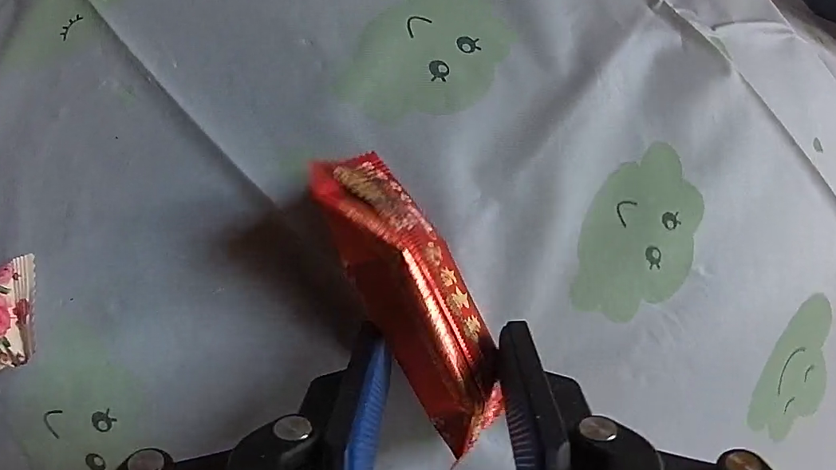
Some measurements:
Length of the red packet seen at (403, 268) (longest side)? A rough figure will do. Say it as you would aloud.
seventy-one millimetres
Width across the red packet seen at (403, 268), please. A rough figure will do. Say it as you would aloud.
twenty-three millimetres
